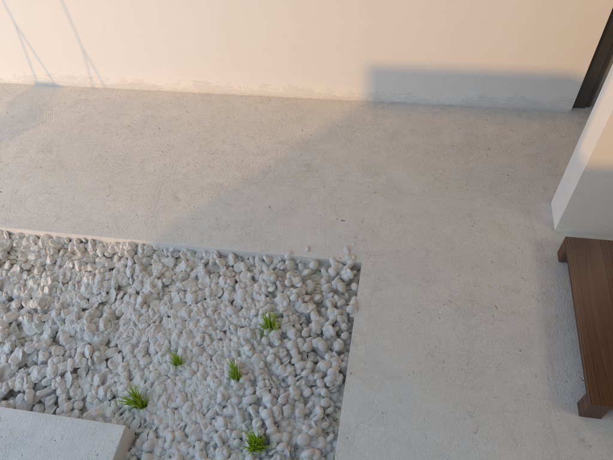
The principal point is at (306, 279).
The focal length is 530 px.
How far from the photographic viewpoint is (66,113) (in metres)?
2.92

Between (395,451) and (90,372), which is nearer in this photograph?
(395,451)

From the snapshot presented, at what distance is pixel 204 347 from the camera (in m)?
2.03

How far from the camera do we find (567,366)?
186 centimetres

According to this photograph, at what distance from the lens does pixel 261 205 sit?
242 centimetres

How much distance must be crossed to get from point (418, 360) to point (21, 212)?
1.94 m

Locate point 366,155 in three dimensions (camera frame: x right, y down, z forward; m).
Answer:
(0.29, -0.61, 2.57)

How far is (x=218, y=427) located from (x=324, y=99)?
1846mm

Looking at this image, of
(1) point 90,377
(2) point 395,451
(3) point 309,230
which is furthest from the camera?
(3) point 309,230

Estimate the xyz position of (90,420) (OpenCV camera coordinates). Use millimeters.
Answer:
(-731, 477, 1791)

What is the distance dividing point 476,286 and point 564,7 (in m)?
1.29

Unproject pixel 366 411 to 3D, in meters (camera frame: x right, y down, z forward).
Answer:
(0.20, 0.45, 1.81)

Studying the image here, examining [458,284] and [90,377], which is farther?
[458,284]

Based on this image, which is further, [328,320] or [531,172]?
[531,172]

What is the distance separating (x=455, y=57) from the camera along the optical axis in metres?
2.54

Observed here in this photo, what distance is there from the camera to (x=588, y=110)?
2662 millimetres

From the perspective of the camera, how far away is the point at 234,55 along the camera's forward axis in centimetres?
273

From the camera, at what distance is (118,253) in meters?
2.32

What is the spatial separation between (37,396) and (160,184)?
3.63ft

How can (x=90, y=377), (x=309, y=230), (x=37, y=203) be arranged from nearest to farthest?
(x=90, y=377), (x=309, y=230), (x=37, y=203)

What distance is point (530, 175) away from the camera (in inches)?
95.3

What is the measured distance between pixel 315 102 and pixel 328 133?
0.27 metres

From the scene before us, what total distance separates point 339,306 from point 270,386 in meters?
0.42
